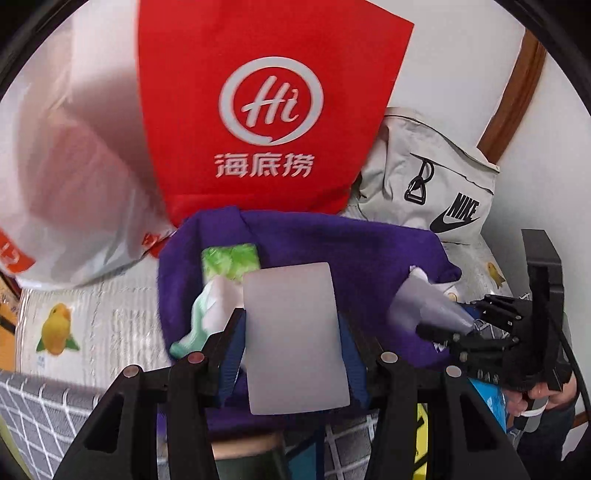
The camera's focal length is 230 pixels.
Question: Which one is less deep in the scene, the spot at pixel column 296, row 337 or the spot at pixel column 334, row 121?
Answer: The spot at pixel column 296, row 337.

Question: How much is the distance from the spot at pixel column 241, row 254 to the spot at pixel column 137, row 149? I need it in cm. A rough figure will do.
Answer: 17 cm.

Question: Which of the spot at pixel column 379, row 332 and the spot at pixel column 377, row 102 is at the greater distance from the camera?
Answer: The spot at pixel column 379, row 332.

Question: From this vantage point, how far off is the spot at pixel column 256, row 155? I need it in cm. A rough figure will do.
Answer: 20 cm.

Question: distance from camera to the spot at pixel column 241, row 254? I need it in cm. A rough figure will do.
Answer: 21 cm.

Question: what depth is the spot at pixel column 137, row 149 at
I need it in cm. A rough figure will do.
Answer: 18 cm.

